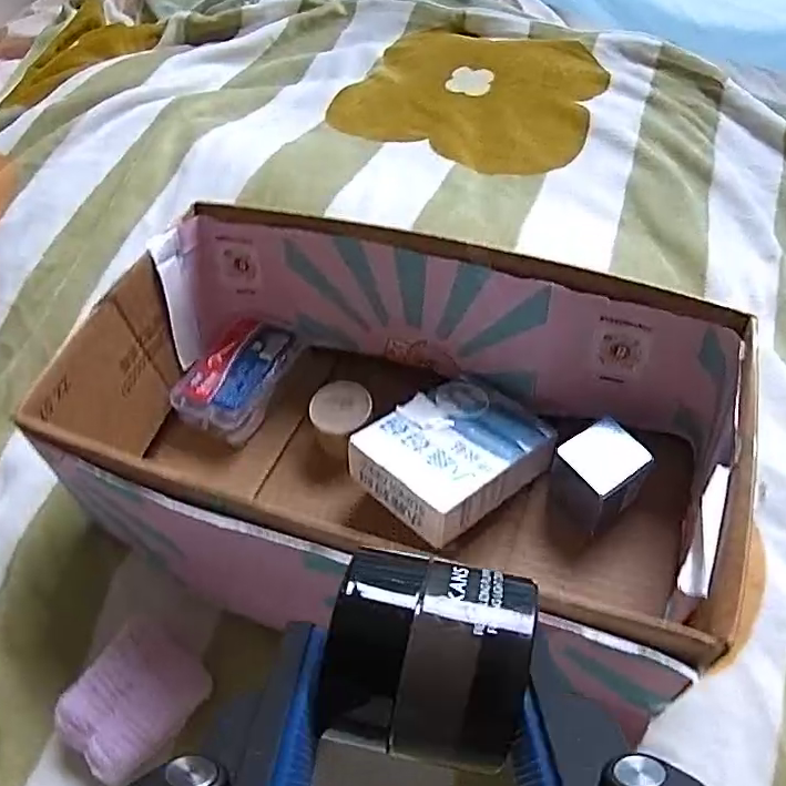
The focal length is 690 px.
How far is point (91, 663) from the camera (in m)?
0.32
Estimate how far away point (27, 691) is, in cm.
30.7
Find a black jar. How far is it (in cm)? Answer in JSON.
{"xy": [430, 660], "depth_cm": 10.1}
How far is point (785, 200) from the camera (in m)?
0.49
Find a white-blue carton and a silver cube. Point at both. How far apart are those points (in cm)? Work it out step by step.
White-blue carton: at (452, 466), depth ≈ 31.5 cm
Silver cube: at (602, 471), depth ≈ 31.0 cm
Gap in the image plane ≈ 7.0 cm
Depth gap = 31.5 − 31.0 = 0.5 cm
Total distance = √(gap in the image plane² + depth gap²) = √(7.0² + 0.5²) = 7.0 cm
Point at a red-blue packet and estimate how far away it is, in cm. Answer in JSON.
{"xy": [231, 383], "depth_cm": 36.6}
